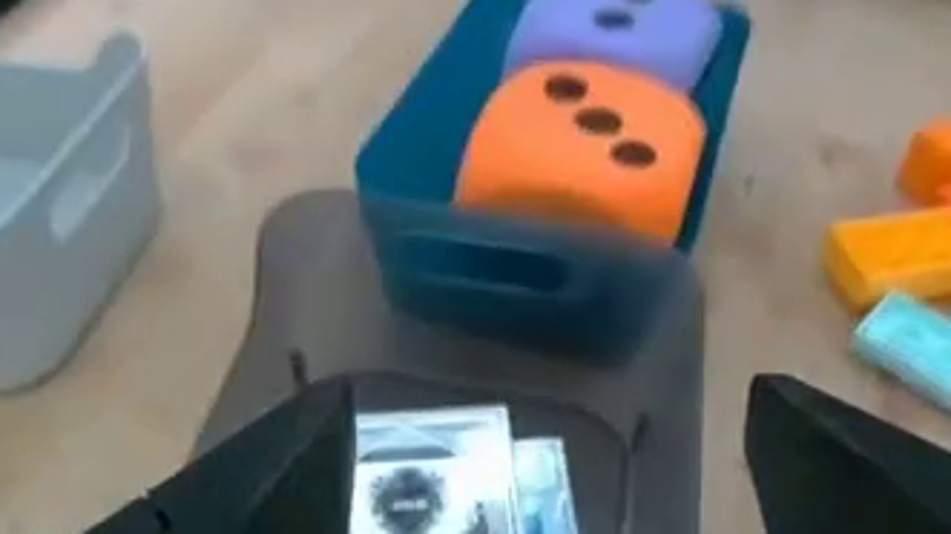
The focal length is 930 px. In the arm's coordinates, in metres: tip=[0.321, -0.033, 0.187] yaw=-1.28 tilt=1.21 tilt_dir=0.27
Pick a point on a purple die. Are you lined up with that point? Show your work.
Purple die: pixel (624, 7)
Spot straight below the gripper: below the picture
Gap right in the picture ≈ 0.066 m
Gap up in the picture ≈ 0.296 m
Picture right, in the arm's axes = (cos(yaw), sin(yaw)) = (cos(-1.28), sin(-1.28)) = (0.287, -0.958)
Picture up, in the arm's axes = (-sin(yaw), cos(yaw)) = (0.958, 0.287)
Move = gap right × picture right + gap up × picture up = 0.066 × (0.287, -0.958) + 0.296 × (0.958, 0.287) = (0.303, 0.022) m
New position = tip + move = (0.321, -0.033) + (0.303, 0.022) = (0.624, -0.011) m
Distance to move = √(0.303² + 0.022²) = 0.304 m
Lined up (within 0.02 m)? 0.304 ≥ 0.02, so no
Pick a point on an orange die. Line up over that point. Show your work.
Orange die: pixel (587, 147)
Spot straight below the gripper: below the picture
Gap right in the picture ≈ 0.041 m
Gap up in the picture ≈ 0.199 m
Picture right, in the arm's axes = (cos(yaw), sin(yaw)) = (cos(-1.28), sin(-1.28)) = (0.287, -0.958)
Picture up, in the arm's axes = (-sin(yaw), cos(yaw)) = (0.958, 0.287)
Move = gap right × picture right + gap up × picture up = 0.041 × (0.287, -0.958) + 0.199 × (0.958, 0.287) = (0.202, 0.018) m
New position = tip + move = (0.321, -0.033) + (0.202, 0.018) = (0.523, -0.015) m
Distance to move = √(0.202² + 0.018²) = 0.203 m
Lined up already (within 0.02 m)? 0.203 ≥ 0.02, so no
